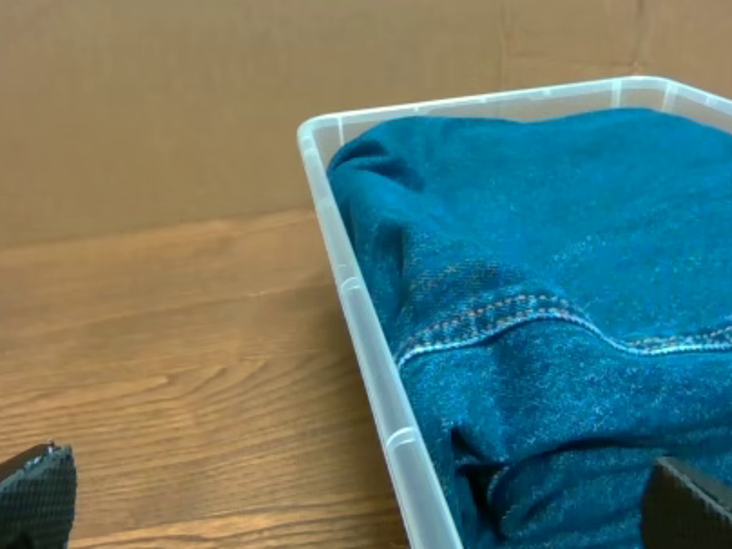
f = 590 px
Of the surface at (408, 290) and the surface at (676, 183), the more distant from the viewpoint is the surface at (676, 183).
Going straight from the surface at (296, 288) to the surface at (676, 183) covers twenty-nine centimetres.
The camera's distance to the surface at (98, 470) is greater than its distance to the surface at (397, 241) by eleven centimetres.
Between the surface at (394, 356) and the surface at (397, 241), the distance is five centimetres.
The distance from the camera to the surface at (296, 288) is forty-eight centimetres.
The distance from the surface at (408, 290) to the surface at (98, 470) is twenty-three centimetres.
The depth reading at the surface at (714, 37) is sixty-one centimetres.
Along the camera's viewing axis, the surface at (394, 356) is eighteen centimetres out.
